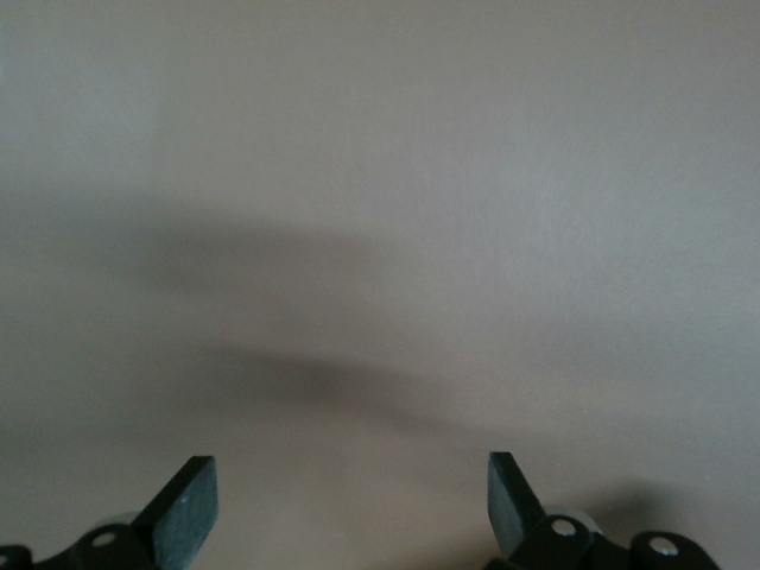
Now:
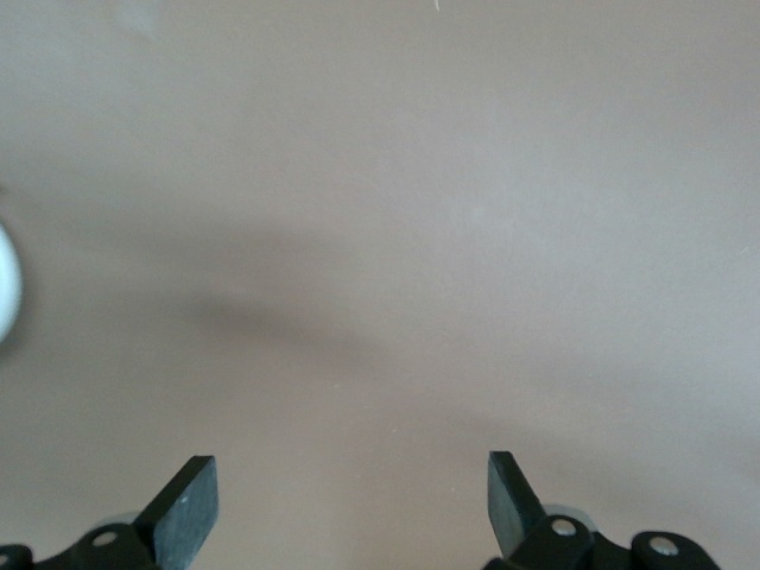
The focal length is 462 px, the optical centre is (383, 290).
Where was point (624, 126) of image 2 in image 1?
[727, 108]
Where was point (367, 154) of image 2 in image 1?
[338, 199]
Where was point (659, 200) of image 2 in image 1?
out of view
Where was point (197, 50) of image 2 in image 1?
[68, 76]
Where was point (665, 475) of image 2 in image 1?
out of view
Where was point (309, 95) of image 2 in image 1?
[241, 122]
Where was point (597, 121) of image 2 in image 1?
[685, 107]
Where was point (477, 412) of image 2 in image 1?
hidden
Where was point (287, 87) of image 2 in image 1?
[208, 114]
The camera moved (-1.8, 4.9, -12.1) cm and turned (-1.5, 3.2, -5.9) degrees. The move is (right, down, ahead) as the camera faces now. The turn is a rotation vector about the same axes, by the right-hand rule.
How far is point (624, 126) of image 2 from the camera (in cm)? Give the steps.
Same point in image 1: (727, 108)
Lens distortion: small
Corrected for the turn = (727, 108) rotated by (1.5, -3.2, 5.9) degrees = (708, 136)
Shift in x = 708 - 624 = 84 px
Pixels from centre = 708 - 383 = 325 px
Depth = (focal length * move right - pixels from centre * move ahead) / shift = (462 * (-1.8) - 325 * (-12.1)) / 84 = (-831.6 - (-3932.5)) / 84 = 3100.9 / 84 = 36.9 cm
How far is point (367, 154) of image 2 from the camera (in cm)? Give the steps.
Same point in image 1: (338, 199)
Lens distortion: small
Corrected for the turn = (338, 199) rotated by (1.5, -3.2, 5.9) degrees = (322, 180)
Shift in x = 322 - 367 = -45 px
Pixels from centre = 322 - 383 = -61 px
Depth = (focal length * move right - pixels from centre * move ahead) / shift = (462 * (-1.8) - (-61) * (-12.1)) / (-45) = (-831.6 - 738.1) / (-45) = -1569.7 / (-45) = 34.9 cm
